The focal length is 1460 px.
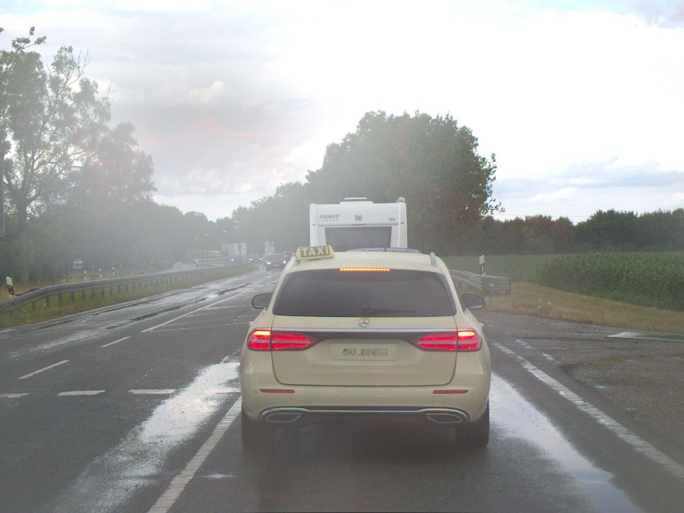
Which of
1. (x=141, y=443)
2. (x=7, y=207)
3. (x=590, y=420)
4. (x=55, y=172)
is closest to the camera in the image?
(x=141, y=443)

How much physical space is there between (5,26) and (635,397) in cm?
3822

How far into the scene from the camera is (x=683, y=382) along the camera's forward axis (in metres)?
17.2

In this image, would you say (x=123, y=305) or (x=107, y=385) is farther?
(x=123, y=305)

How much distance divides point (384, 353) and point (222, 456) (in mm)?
1359

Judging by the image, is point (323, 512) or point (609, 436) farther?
point (609, 436)

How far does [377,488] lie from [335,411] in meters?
0.73

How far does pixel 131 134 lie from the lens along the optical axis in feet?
214

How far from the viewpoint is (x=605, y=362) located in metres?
19.0

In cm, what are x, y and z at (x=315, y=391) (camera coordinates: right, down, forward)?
(-18, 90, 987)

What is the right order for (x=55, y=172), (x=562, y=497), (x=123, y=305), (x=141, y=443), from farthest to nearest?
(x=55, y=172) > (x=123, y=305) > (x=141, y=443) > (x=562, y=497)

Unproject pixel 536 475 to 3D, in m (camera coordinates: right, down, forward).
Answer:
(1.28, 1.43, 9.65)

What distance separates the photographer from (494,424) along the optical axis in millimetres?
10002

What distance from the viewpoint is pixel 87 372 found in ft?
60.4

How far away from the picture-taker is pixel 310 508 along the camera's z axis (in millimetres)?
8191

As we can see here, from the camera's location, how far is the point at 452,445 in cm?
1052

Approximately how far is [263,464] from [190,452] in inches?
34.4

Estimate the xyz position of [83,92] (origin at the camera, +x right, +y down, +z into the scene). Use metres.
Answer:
(-11.44, -7.21, 64.93)

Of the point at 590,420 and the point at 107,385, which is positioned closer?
the point at 590,420

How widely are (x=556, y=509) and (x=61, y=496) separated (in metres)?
2.96

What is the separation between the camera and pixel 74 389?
16068mm

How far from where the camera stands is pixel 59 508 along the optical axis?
27.5 feet

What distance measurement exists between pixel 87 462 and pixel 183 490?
170 centimetres
